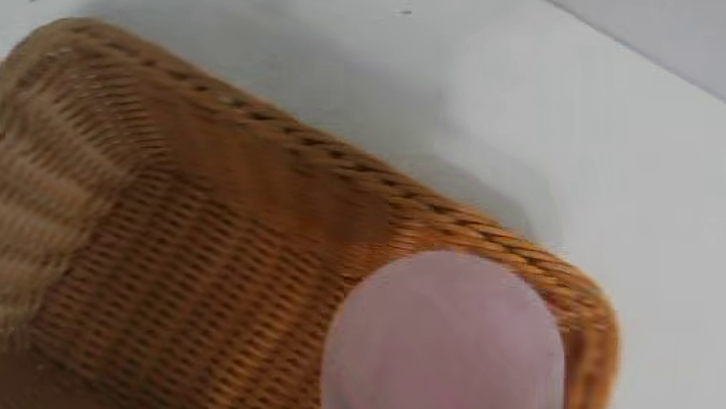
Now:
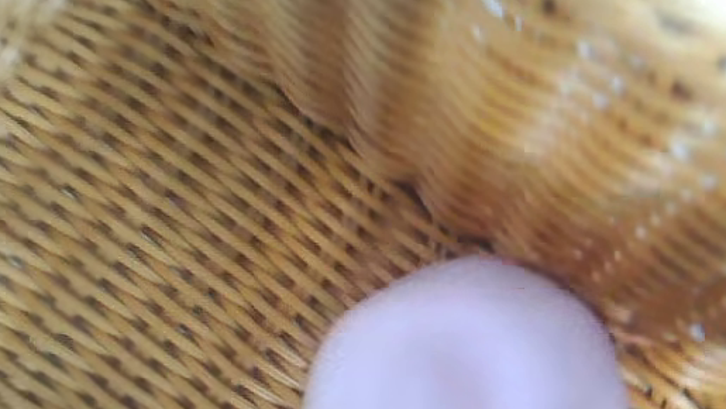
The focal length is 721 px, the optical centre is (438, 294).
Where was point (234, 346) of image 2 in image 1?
[228, 336]
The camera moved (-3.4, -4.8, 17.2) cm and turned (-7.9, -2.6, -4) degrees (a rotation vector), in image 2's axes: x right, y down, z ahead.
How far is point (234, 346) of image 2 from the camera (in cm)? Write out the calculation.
Same point in image 1: (228, 336)
Lens distortion: small
With the camera's turn undone = (228, 336) rotated by (7.9, 2.6, 4) degrees = (264, 223)
Shift in y = 223 − 346 = -123 px
Pixels from centre = 223 − 294 = -71 px
Depth = (focal length × move down − pixels from centre × move ahead) ÷ shift = (721 × (-4.8) − (-71) × 17.2) ÷ (-123) = (-3460.8 − (-1221.2)) ÷ (-123) = -2239.6 ÷ (-123) = 18.2 cm
